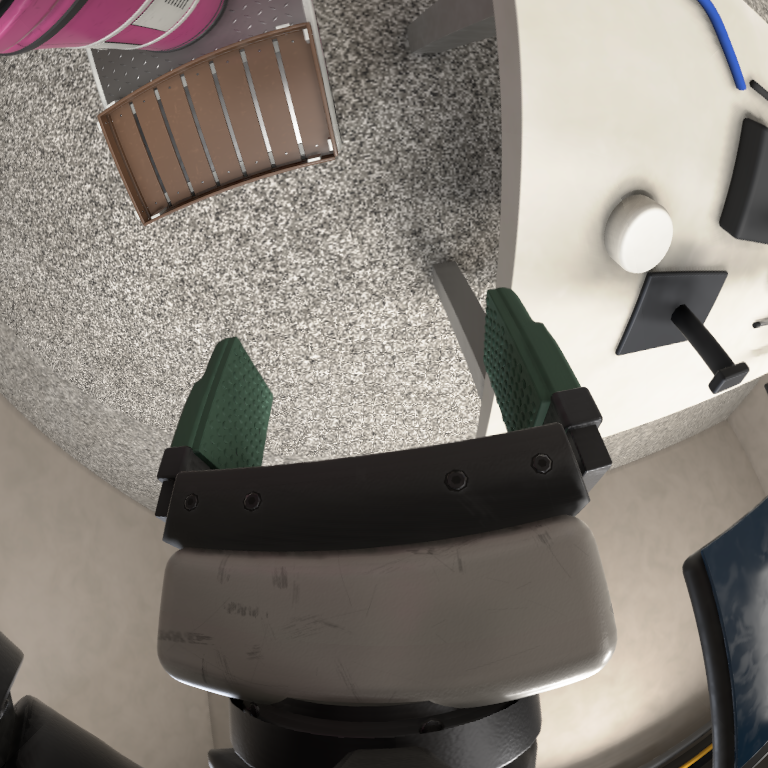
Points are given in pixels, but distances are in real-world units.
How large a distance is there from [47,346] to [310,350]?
1.473m

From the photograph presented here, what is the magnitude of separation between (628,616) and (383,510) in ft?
14.028

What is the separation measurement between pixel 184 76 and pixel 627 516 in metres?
4.811

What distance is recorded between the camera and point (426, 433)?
206.4 centimetres

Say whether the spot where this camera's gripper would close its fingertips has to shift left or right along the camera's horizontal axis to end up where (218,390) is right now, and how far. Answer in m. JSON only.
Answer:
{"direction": "left", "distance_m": 0.048}

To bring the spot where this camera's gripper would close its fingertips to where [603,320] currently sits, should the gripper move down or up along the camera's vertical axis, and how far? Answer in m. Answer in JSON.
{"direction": "up", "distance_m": 0.087}

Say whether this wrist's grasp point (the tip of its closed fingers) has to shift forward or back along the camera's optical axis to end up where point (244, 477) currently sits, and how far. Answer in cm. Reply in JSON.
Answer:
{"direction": "back", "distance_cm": 6.1}

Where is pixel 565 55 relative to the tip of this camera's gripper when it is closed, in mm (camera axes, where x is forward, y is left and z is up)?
(39, -178, 296)

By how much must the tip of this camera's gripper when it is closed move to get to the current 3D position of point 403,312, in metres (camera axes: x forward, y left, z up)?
(1.201, -0.086, 0.276)

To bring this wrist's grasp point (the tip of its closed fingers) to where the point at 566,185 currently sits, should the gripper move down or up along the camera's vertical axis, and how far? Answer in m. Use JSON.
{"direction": "up", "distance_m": 0.203}

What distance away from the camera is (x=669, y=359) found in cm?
55.3

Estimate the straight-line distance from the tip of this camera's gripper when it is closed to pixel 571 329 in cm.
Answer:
44.4

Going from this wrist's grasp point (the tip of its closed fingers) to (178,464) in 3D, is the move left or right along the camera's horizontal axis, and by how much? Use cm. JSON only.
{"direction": "left", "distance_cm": 5.2}

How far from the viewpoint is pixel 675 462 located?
3.254 m

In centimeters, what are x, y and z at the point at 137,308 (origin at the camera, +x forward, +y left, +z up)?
(109.7, 102.4, 31.4)

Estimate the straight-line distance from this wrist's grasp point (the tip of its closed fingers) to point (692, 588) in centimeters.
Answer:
39.3

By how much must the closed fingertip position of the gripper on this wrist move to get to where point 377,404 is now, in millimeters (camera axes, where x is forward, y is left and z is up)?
(1643, 27, -124)

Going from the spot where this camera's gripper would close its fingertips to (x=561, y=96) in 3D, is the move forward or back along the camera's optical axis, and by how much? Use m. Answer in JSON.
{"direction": "forward", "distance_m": 0.074}

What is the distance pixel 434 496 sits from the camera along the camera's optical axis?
60 millimetres

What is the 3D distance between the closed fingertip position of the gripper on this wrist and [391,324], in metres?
1.264
